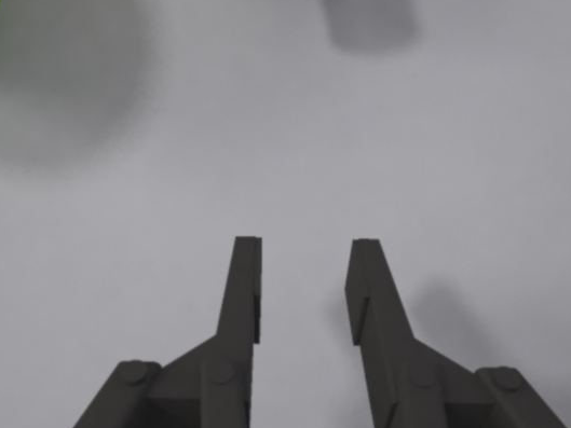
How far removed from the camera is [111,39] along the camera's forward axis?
16.8 cm

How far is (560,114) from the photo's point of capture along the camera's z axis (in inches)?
6.03

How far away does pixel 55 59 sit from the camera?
0.170 metres

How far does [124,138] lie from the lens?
0.169 metres

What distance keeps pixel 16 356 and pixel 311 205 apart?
4.81 inches

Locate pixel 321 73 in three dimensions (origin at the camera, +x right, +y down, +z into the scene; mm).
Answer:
(12, -46, 161)

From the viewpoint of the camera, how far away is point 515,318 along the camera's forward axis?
0.157m

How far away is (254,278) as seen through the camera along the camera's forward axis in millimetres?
107

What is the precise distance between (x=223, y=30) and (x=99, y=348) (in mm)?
120

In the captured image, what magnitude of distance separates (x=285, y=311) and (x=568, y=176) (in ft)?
0.326

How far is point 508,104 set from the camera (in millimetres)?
155

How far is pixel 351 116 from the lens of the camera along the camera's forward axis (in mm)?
160

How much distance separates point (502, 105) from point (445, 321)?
0.071m

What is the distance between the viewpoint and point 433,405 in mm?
81

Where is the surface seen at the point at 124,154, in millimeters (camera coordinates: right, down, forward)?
(-56, -21, 169)

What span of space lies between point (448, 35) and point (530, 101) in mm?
33

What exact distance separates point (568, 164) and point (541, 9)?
49mm

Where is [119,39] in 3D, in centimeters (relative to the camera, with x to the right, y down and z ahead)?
(-5.8, -6.1, 16.7)
